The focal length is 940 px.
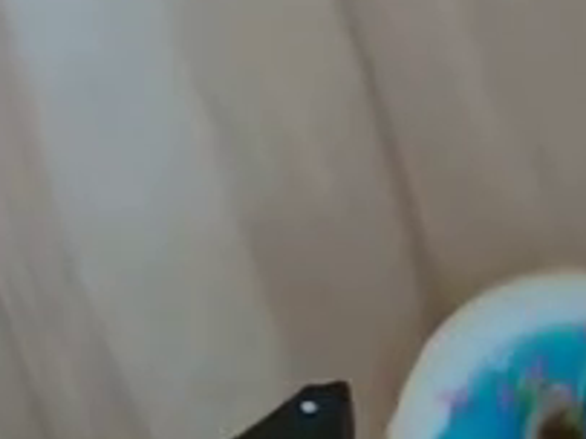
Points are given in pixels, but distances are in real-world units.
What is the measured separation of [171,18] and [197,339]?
5.0 cm

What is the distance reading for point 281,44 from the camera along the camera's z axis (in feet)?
0.481

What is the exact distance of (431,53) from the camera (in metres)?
0.144

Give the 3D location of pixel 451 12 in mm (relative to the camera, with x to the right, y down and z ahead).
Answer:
(25, -32, 144)

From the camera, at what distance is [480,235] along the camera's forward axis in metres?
0.144

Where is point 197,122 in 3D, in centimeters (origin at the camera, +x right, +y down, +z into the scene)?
(-1.4, -1.5, 14.8)

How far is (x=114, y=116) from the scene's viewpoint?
15.0cm

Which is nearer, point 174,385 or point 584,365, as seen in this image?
point 584,365

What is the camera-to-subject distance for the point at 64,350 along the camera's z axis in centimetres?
15.2

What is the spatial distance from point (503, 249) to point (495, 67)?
0.028 metres

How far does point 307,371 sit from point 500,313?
33 millimetres

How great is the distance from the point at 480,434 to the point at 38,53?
0.088 meters

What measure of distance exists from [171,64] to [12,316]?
46 mm

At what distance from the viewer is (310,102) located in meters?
0.146

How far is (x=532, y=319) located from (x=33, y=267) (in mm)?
77

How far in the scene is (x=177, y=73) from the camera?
0.487 feet

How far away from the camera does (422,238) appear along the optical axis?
0.476ft

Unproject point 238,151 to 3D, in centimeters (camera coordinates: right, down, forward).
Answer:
(-0.8, -1.0, 14.8)

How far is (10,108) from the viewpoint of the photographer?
151 mm
